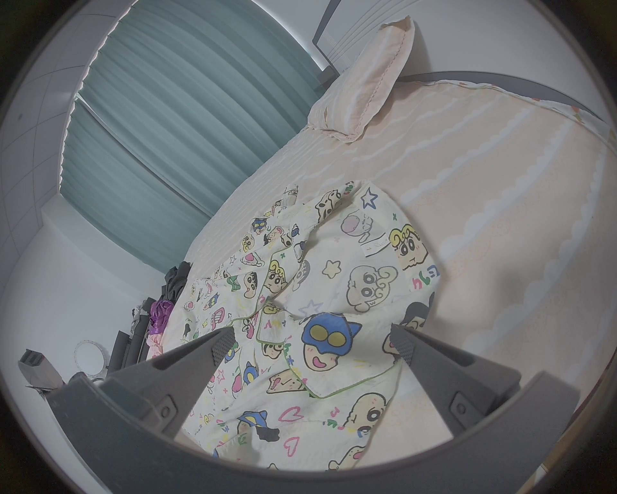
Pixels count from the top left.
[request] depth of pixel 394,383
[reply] approx. 8.6 cm
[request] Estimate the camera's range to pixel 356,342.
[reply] approx. 9.8 cm
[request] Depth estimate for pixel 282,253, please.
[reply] approx. 23.7 cm
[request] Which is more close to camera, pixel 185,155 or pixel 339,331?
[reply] pixel 339,331
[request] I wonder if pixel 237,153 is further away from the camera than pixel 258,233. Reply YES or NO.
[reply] YES
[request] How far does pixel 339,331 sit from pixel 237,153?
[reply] approx. 163.3 cm
